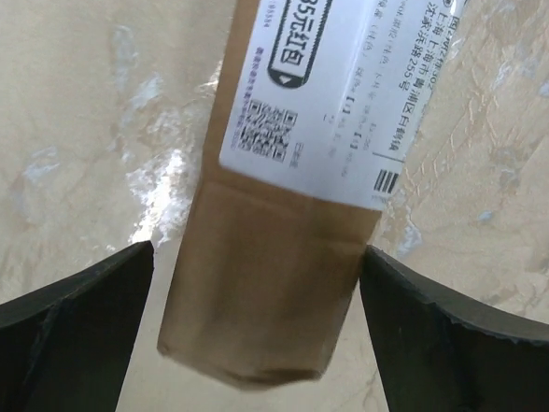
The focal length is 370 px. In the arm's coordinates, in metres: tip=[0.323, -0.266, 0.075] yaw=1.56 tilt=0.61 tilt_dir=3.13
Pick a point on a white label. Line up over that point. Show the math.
White label: pixel (349, 43)
Spot straight below the gripper: (253, 250)
Error right in the image ≈ 0.029 m
Error up in the image ≈ 0.075 m
Image right, in the arm's axes = (cos(yaw), sin(yaw)) = (cos(1.56), sin(1.56)) = (0.011, 1.000)
Image up, in the arm's axes = (-sin(yaw), cos(yaw)) = (-1.000, 0.011)
Move = error right * image right + error up * image up = 0.029 * (0.011, 1.000) + 0.075 * (-1.000, 0.011) = (-0.075, 0.030) m
Target = tip + move = (0.323, -0.266) + (-0.075, 0.030) = (0.248, -0.236) m
Length of the move = sqrt((-0.075)^2 + 0.030^2) = 0.081 m
Lined up before moving (within 0.02 m)? 0.081 >= 0.02, so no
